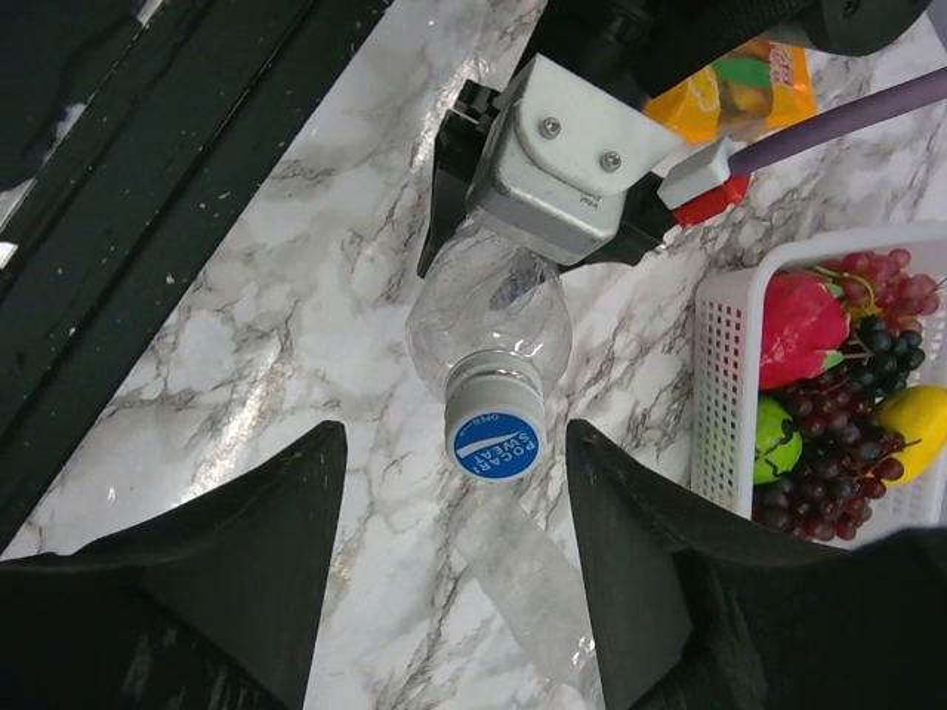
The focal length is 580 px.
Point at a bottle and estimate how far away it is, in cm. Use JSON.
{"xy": [489, 321], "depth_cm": 19.3}
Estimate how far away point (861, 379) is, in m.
0.51
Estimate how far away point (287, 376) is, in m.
0.41
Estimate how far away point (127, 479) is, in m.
0.39
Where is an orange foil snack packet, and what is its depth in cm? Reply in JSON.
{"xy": [755, 92], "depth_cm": 40.3}
